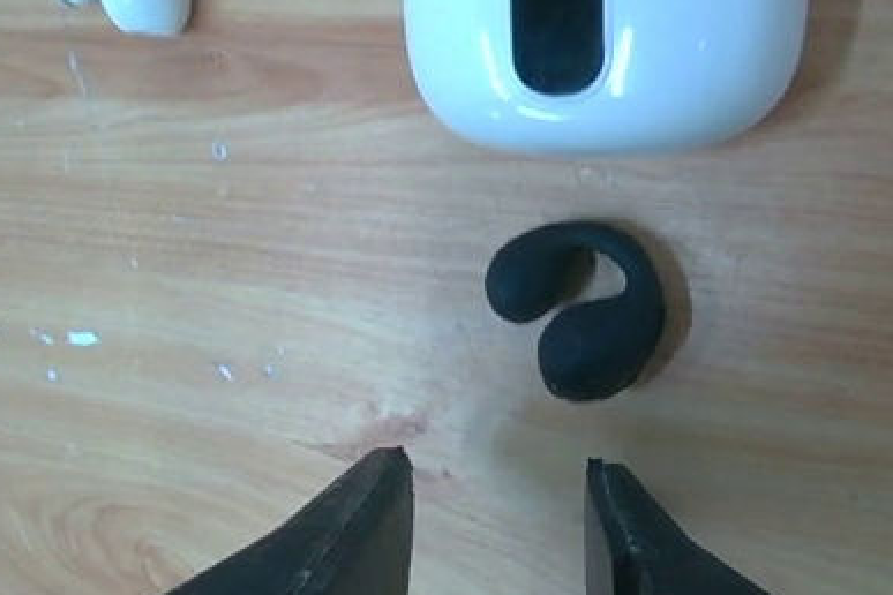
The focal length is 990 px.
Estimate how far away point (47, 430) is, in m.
0.210
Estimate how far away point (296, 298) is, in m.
0.174
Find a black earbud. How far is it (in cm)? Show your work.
Position in the image: (603, 340)
Edge pixels: (535, 230), (635, 376)
Apparent size = √((635 − 535)² + (376 − 230)²) = 177 px
True size ≈ 2.5 cm
Distance = focal length × true size / apparent size = 990 × 2.5 / 177 = 14.0 cm
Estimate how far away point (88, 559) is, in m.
0.210
